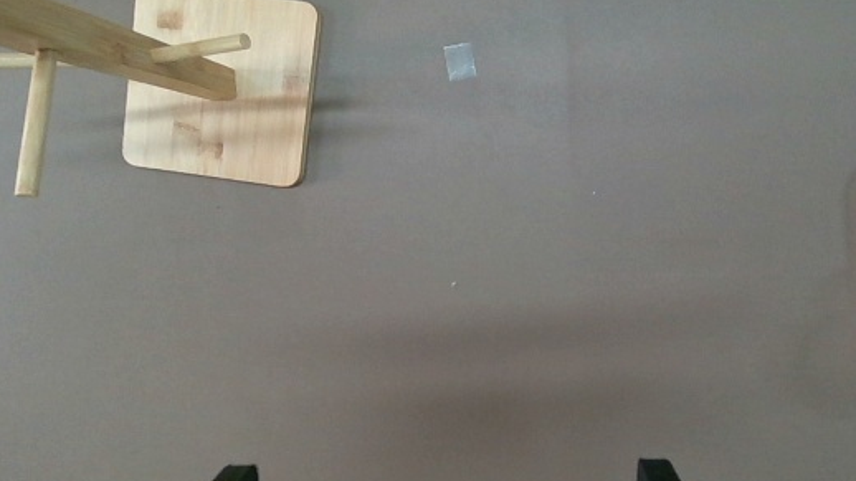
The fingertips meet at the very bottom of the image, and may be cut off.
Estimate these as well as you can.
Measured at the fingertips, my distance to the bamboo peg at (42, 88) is 322 mm.
